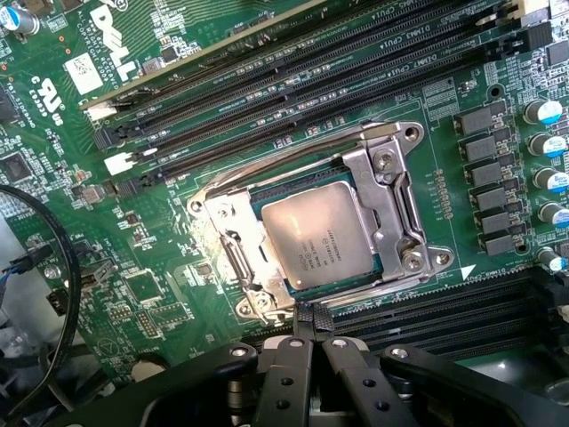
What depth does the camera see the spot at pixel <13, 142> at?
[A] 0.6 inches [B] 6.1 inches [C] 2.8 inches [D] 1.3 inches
B
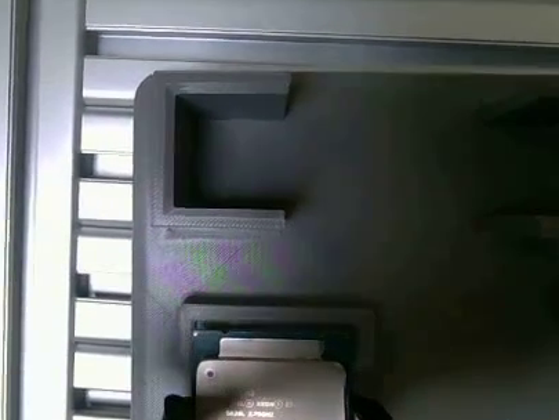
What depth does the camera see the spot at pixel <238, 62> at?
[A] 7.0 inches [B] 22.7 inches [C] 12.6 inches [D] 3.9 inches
A
